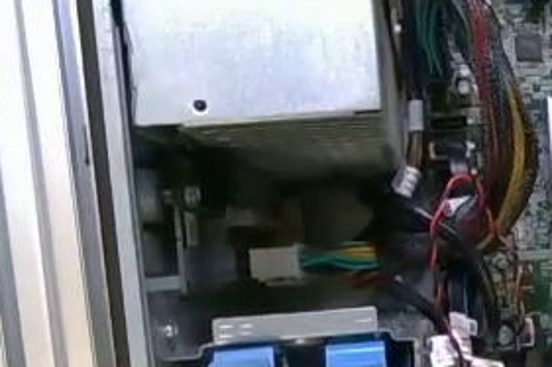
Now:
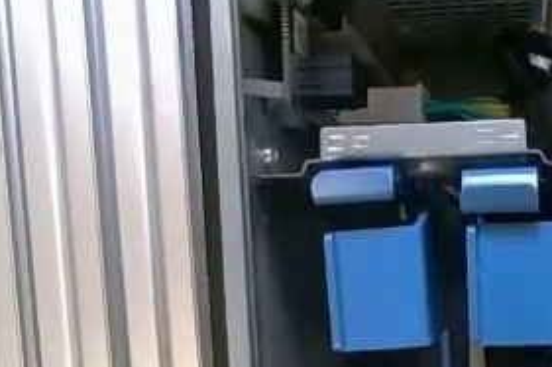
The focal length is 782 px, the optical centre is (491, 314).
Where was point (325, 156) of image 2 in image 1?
[217, 341]
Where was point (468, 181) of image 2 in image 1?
[331, 356]
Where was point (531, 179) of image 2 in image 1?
[380, 353]
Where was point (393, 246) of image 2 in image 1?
out of view
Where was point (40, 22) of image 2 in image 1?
out of view
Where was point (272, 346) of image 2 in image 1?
out of view
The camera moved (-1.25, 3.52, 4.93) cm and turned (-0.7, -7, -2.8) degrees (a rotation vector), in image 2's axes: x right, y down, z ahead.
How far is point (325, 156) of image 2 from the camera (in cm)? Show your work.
Match in image 1: (217, 341)
Lens distortion: small
Without the rotation = (217, 341) rotated by (0.7, 7, 2.8) degrees = (320, 320)
Parallax in y = 320 − 156 = 164 px
Pixels from centre = 320 − 314 = 6 px
Depth = (focal length × move down − pixels from centre × move ahead) / parallax = (782 × 3.52 − 6 × 4.93) / 164 = (2752.64 − 29.58) / 164 = 2723.06 / 164 = 16.6 cm
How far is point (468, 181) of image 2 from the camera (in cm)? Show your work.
Match in image 1: (331, 356)
Lens distortion: small
Without the rotation = (331, 356) rotated by (0.7, 7, 2.8) degrees = (427, 340)
Parallax in y = 340 − 181 = 159 px
Pixels from centre = 340 − 314 = 26 px
Depth = (focal length × move down − pixels from centre × move ahead) / parallax = (782 × 3.52 − 26 × 4.93) / 159 = (2752.64 − 128.18) / 159 = 2624.46 / 159 = 16.5 cm
